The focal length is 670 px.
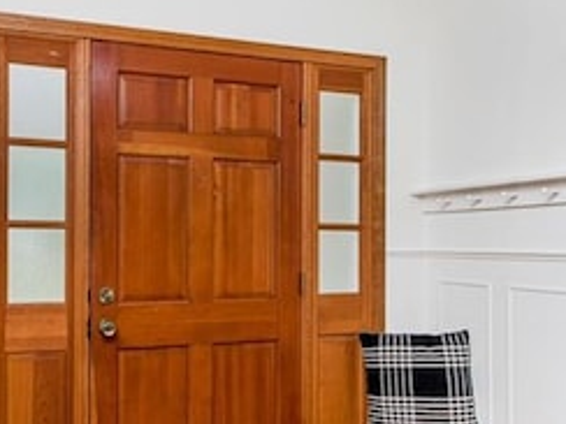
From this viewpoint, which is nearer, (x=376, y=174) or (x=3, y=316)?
(x=3, y=316)

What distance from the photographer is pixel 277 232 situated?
293 cm

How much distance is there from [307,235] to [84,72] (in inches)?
44.7

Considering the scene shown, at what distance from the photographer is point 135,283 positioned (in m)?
2.68

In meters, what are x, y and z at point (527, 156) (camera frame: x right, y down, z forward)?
(0.94, -0.21, 2.64)

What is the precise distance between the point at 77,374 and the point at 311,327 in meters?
1.01

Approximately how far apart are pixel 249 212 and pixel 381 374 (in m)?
0.91

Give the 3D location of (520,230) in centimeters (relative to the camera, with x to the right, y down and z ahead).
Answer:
(92, 8, 264)

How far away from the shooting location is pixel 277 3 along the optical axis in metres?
3.00

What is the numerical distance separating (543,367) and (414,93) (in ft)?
4.65

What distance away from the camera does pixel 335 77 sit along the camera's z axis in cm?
309

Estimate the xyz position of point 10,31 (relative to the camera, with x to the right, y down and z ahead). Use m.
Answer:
(-1.02, -0.67, 2.54)

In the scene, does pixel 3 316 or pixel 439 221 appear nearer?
pixel 3 316

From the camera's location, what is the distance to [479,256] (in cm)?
285

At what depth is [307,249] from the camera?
2.96m

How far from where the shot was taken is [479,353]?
282cm

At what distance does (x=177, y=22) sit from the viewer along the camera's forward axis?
2803mm

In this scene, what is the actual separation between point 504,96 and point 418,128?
0.54 metres

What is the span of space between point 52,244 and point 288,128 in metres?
1.11

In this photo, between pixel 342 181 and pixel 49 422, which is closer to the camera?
pixel 49 422

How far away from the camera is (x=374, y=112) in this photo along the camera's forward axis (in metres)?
3.15
